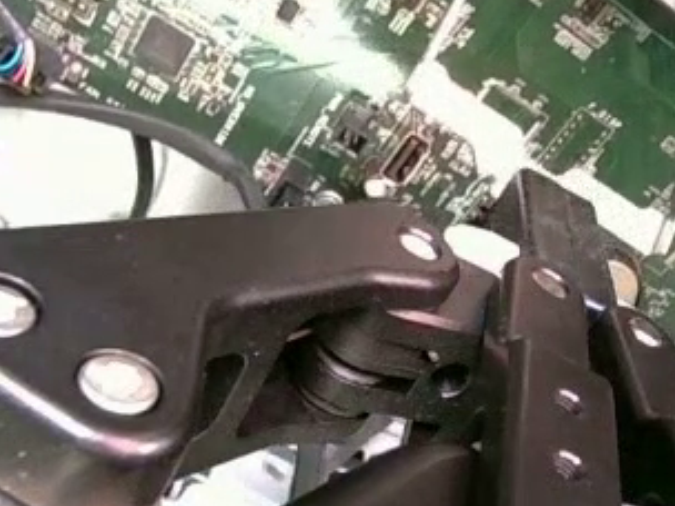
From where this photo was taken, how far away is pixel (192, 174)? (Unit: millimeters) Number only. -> 241
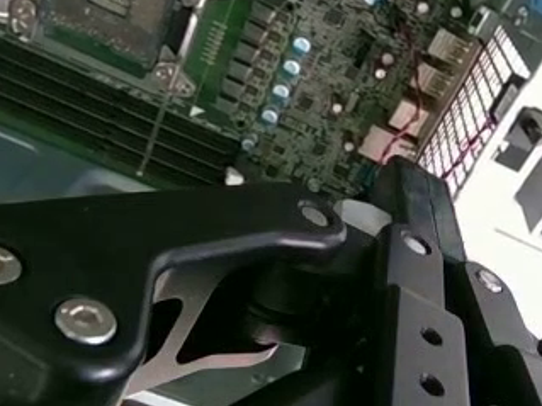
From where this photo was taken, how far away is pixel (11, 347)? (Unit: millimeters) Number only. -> 70
